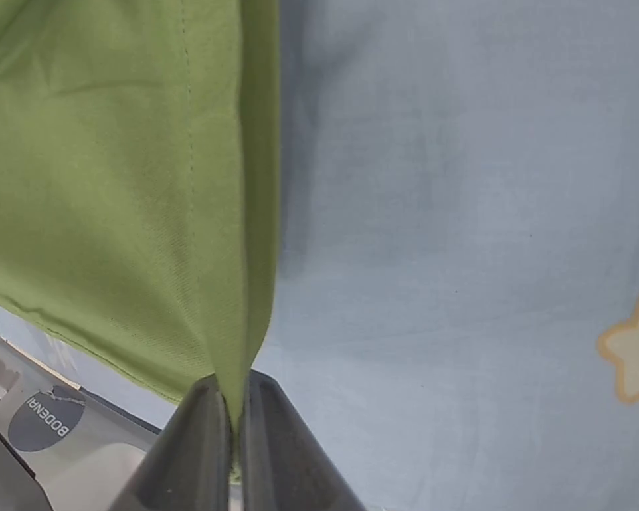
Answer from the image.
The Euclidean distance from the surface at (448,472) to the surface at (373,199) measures 11.2 cm.
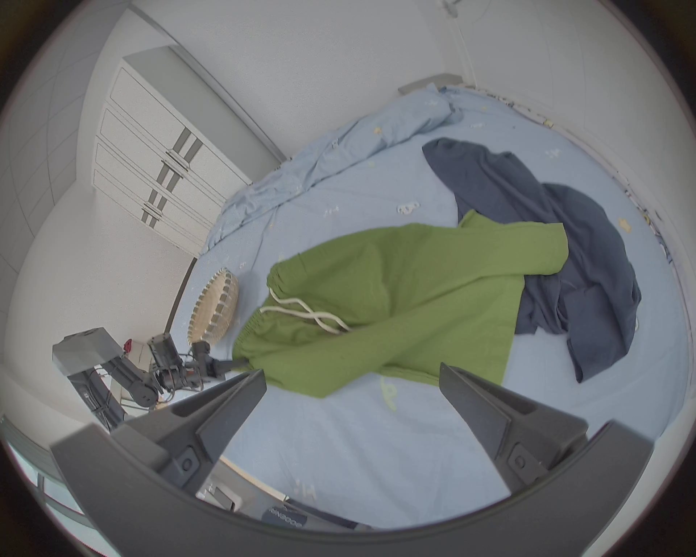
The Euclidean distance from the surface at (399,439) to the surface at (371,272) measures 24.4 cm.
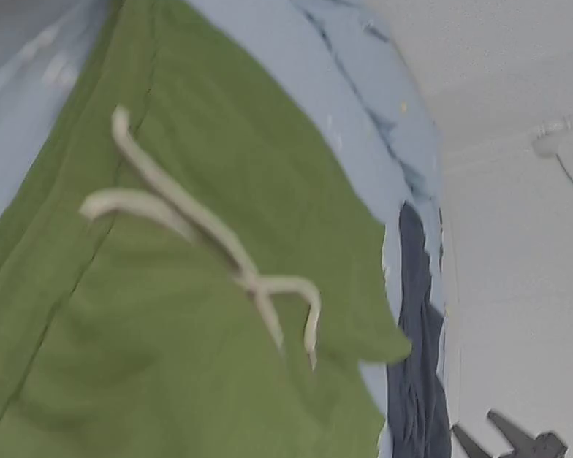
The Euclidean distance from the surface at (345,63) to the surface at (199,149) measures 57.4 cm.
